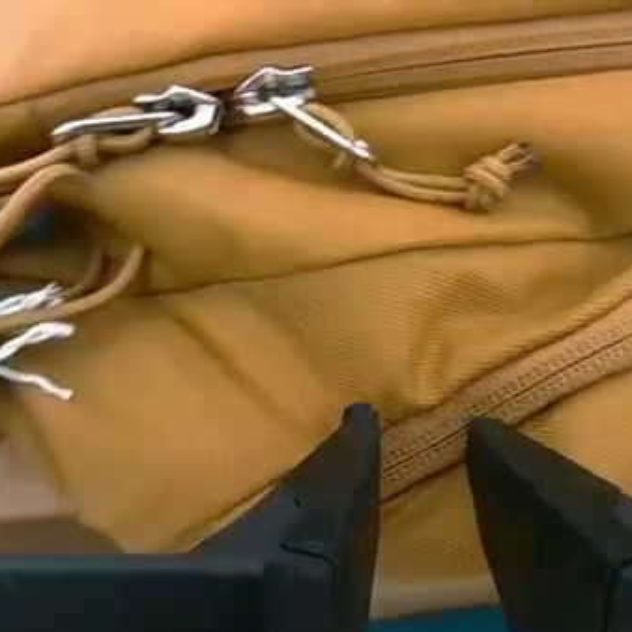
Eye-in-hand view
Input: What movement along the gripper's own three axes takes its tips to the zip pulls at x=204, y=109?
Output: left: 3.9 cm, up: 5.8 cm, forward: 2.5 cm
